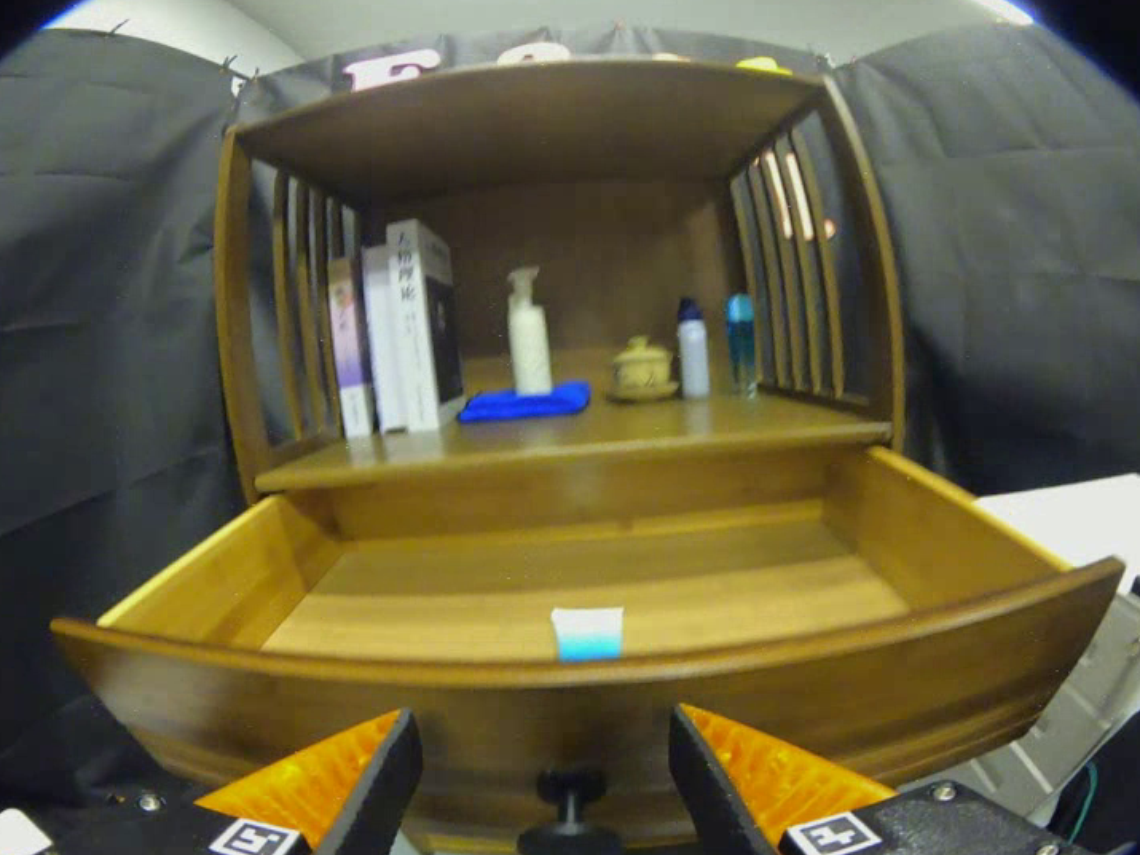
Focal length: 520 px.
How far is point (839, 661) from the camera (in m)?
0.128
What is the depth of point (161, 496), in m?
0.810
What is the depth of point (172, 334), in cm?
80.1
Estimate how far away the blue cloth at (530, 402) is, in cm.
57.7
